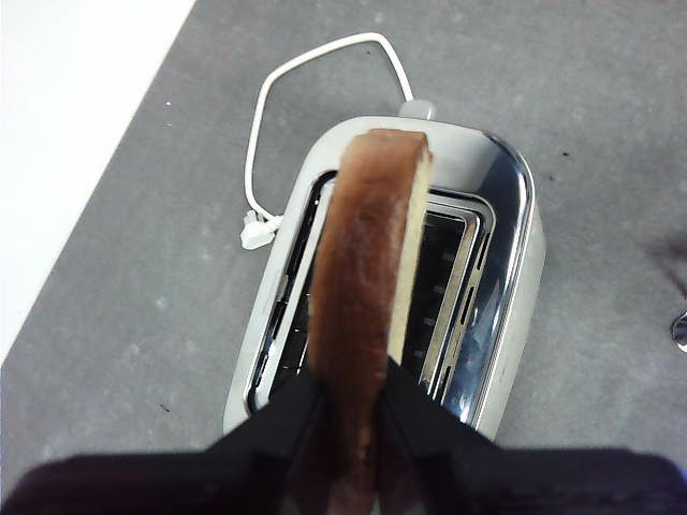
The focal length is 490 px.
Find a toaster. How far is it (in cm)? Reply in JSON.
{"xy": [480, 265], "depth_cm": 27.0}
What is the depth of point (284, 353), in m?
0.32
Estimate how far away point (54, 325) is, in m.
0.66
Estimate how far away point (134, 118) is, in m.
0.67
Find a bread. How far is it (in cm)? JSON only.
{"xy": [366, 262], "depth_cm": 9.3}
